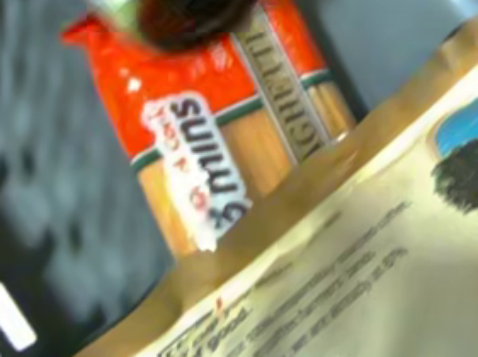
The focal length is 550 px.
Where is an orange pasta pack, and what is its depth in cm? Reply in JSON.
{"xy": [227, 109], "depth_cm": 21.4}
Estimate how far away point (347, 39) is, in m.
0.246
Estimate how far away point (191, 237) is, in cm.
20.6
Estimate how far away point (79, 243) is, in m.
0.232
